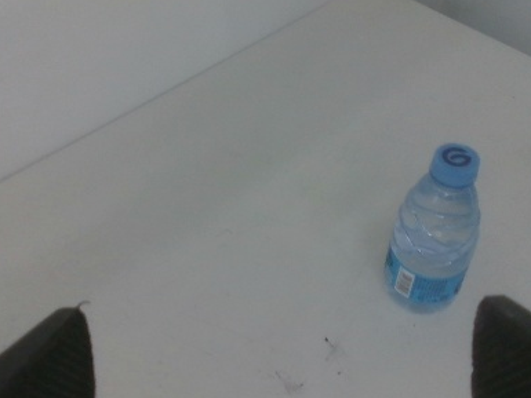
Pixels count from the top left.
The off-center distance of the bottle at pixel (433, 241) from the gripper centerline is 12 cm to the right.
In the pointing direction, the distance still to close between the jaws and the bottle at pixel (433, 241) is 31 cm.
